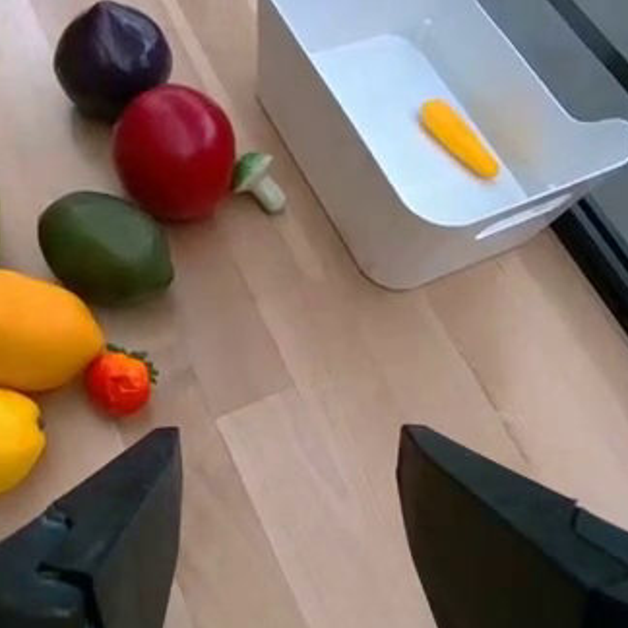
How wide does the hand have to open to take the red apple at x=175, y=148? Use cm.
6.6 cm
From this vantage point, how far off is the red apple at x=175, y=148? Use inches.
12.9 in
